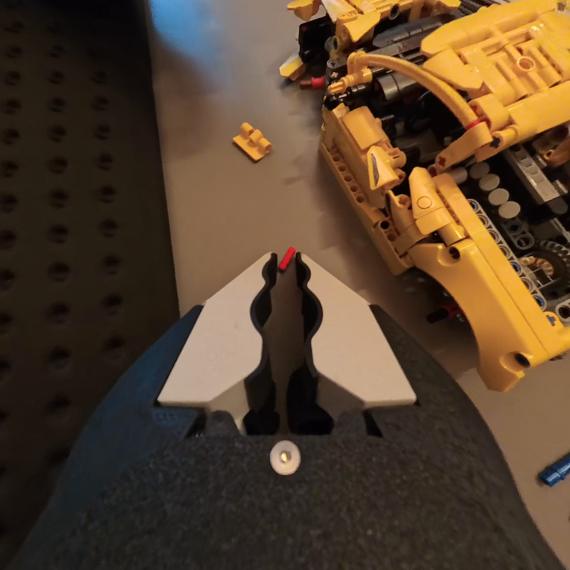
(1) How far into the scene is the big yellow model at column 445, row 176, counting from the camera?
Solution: 4.4 in
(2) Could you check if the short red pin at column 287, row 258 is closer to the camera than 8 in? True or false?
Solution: true
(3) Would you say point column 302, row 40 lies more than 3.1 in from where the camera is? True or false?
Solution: true
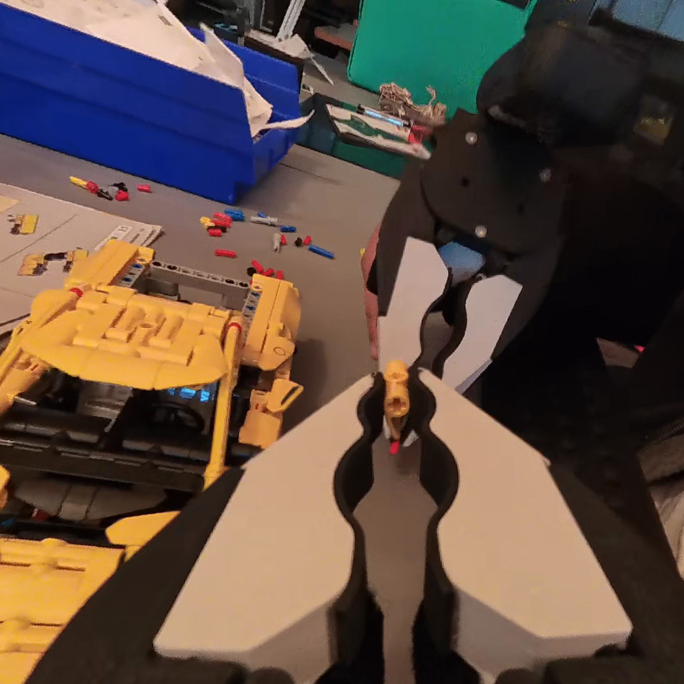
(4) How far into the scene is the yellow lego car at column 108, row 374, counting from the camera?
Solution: 7.3 in
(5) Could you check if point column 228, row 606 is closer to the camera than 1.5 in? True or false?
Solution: false
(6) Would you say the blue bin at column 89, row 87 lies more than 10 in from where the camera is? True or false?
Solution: true
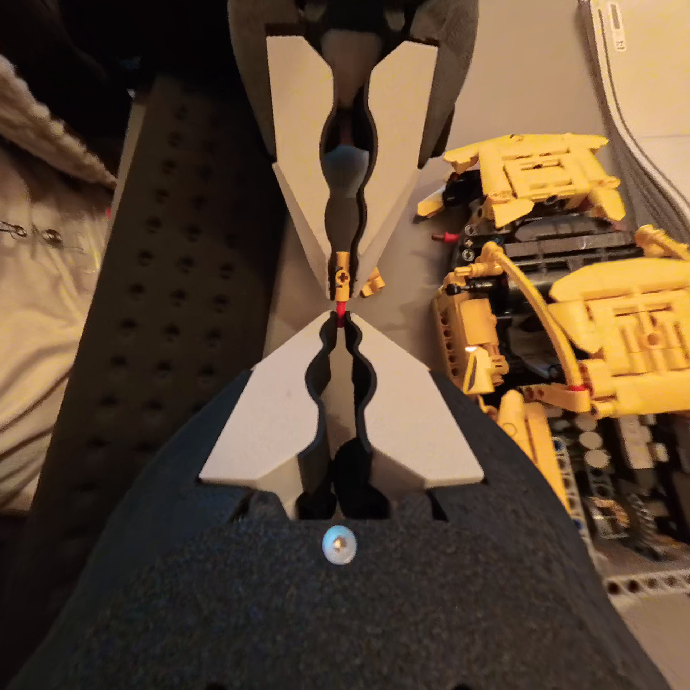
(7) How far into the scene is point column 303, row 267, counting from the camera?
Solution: 7.8 in
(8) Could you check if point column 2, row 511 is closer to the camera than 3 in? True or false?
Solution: false
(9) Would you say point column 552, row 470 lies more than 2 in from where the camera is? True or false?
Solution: true
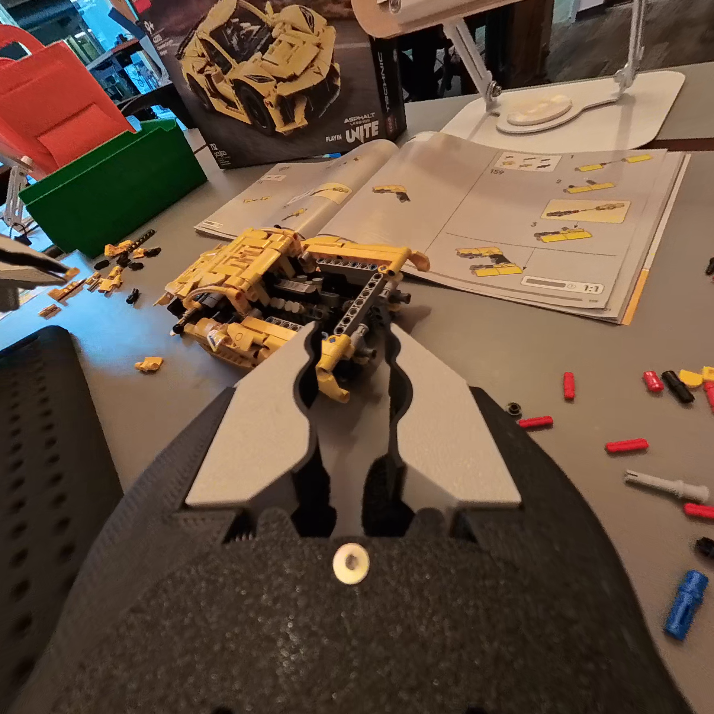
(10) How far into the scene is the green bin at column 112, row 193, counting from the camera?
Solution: 19.9 in
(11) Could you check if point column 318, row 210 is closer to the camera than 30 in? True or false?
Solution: true
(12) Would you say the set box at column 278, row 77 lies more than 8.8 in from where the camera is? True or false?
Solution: true
